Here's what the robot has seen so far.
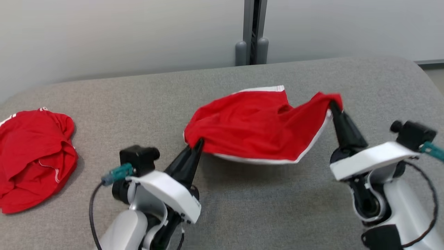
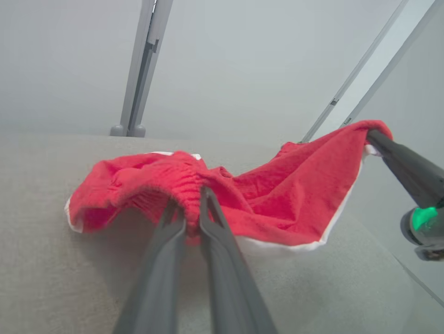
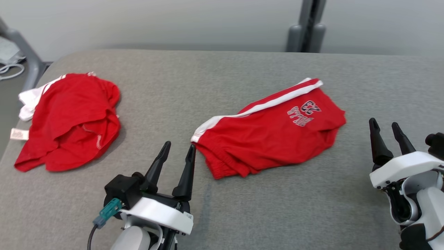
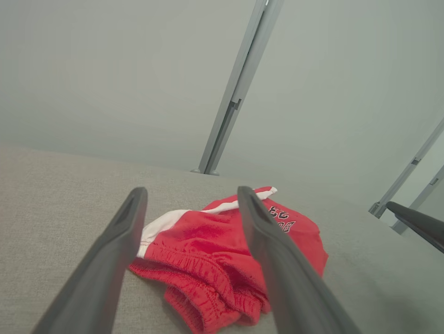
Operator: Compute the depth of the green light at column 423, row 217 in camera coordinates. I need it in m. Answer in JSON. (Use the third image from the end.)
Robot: {"answer_m": 0.198}
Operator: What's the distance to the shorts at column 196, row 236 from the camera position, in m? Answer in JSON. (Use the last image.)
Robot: {"answer_m": 0.230}
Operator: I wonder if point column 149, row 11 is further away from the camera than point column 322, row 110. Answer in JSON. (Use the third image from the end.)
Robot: {"answer": false}
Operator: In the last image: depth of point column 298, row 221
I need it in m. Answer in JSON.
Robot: {"answer_m": 0.331}
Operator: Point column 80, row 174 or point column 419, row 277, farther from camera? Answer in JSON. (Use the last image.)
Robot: {"answer": "point column 419, row 277"}
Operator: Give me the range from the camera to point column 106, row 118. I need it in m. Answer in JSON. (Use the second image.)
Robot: {"answer_m": 0.609}
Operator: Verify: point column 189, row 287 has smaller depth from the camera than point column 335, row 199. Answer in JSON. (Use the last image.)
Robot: {"answer": true}
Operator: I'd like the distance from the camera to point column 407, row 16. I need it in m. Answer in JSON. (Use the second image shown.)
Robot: {"answer_m": 0.978}
